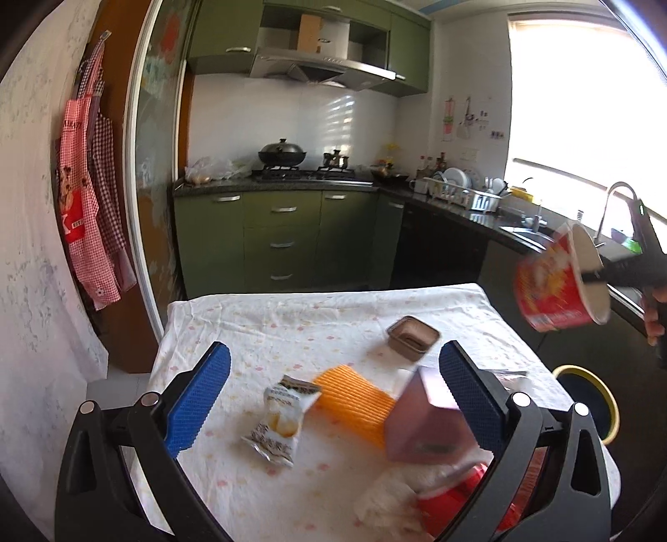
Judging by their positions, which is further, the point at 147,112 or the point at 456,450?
the point at 147,112

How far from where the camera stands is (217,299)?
1.309ft

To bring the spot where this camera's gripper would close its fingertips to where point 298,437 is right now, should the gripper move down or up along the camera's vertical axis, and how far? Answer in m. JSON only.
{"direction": "down", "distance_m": 0.122}

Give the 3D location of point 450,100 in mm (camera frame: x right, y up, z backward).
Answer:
(894, 1303, -1443)

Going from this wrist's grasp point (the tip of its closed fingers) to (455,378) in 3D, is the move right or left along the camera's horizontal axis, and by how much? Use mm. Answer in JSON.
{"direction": "right", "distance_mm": 52}

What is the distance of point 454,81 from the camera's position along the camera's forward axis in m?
1.342

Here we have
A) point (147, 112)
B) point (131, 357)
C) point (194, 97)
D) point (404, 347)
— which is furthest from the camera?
point (194, 97)

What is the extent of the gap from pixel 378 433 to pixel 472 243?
1.003 metres

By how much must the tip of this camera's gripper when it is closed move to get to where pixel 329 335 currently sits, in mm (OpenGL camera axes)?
(-2, -57, -246)

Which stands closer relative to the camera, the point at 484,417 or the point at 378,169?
the point at 484,417

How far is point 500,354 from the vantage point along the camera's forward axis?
1.141ft

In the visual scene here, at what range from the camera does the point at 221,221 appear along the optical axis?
132.5 centimetres

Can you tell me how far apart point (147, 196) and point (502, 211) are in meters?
1.830

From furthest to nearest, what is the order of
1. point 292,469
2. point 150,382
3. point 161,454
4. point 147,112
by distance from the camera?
point 147,112 → point 150,382 → point 292,469 → point 161,454

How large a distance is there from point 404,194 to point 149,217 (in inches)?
52.96

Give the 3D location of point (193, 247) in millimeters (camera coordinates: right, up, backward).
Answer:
(-789, 154, -1320)

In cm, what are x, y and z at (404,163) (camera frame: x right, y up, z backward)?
(60.6, 91.4, -190.8)

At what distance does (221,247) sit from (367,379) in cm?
130.8

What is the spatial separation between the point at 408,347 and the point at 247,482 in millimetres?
263

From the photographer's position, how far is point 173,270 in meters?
1.223

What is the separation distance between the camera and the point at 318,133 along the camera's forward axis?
69.36 inches

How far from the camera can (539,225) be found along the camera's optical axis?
994 mm

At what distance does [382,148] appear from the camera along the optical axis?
2.004 meters

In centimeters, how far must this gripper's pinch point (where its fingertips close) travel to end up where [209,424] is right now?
19.9

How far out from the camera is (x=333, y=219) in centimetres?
157.0

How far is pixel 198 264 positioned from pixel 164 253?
0.305 meters

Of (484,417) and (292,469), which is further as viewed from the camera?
(292,469)
